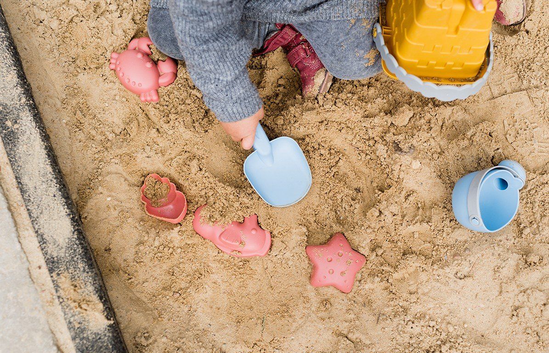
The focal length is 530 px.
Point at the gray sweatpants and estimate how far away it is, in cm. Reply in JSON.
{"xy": [321, 35], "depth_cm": 70.8}
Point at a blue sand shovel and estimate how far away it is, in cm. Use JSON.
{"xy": [278, 170], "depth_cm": 76.9}
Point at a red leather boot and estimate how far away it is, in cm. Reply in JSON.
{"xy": [300, 59], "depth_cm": 77.4}
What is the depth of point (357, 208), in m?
0.76
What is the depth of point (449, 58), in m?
0.60
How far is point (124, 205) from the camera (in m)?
0.74
